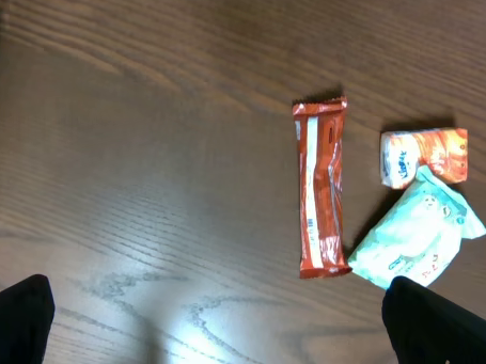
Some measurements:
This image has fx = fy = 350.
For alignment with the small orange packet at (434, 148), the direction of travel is right.
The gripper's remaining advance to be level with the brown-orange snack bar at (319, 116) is 256 millimetres.
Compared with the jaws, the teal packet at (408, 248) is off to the right.
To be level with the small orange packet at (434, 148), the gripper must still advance 232 millimetres.
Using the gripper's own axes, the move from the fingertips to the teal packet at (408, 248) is 182 millimetres to the right, 136 millimetres down and 192 millimetres forward.
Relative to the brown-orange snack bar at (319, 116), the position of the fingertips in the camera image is lower.
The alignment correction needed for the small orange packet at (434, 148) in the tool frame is 206 millimetres to the right and 51 millimetres down.
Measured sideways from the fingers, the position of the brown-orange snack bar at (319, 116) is 100 millimetres to the right.
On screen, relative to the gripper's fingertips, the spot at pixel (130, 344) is lower.
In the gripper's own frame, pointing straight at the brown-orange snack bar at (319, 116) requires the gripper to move down.
